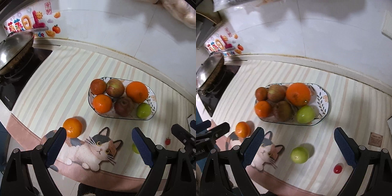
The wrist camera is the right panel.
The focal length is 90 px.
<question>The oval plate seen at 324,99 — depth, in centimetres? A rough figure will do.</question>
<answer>31 cm</answer>
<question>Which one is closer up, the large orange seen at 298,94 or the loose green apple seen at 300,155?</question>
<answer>the loose green apple</answer>
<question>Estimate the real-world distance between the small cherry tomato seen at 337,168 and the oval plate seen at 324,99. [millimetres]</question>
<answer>241 mm</answer>
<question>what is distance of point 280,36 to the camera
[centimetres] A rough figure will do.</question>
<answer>33 cm</answer>
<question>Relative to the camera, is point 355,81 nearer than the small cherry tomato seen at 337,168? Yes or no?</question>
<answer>no</answer>
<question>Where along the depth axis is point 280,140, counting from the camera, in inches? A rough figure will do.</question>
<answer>12 in</answer>
